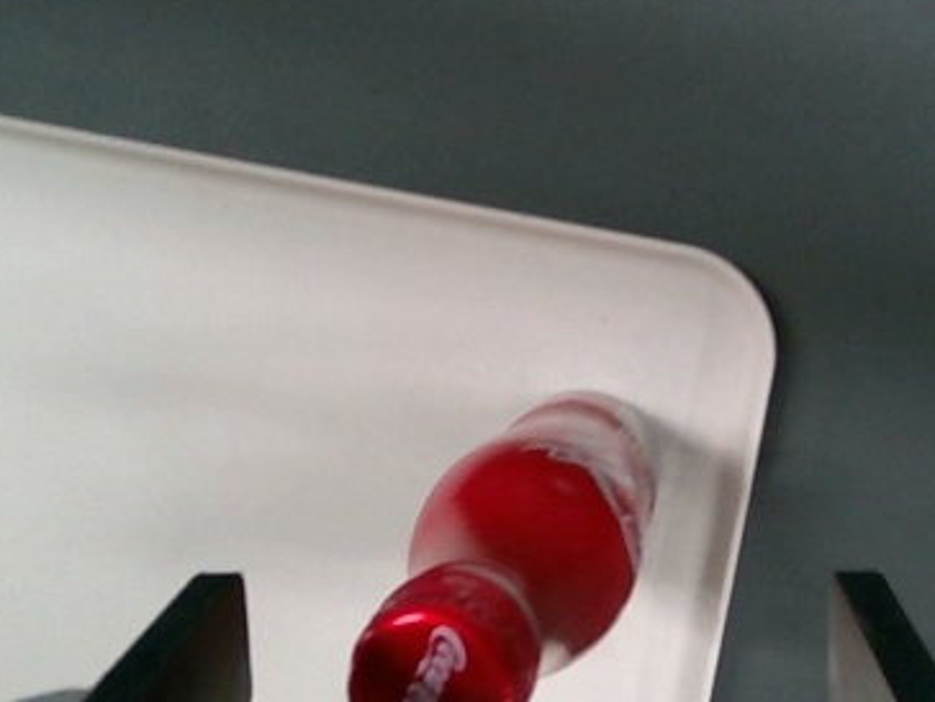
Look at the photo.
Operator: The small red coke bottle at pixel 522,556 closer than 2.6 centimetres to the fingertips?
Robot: no
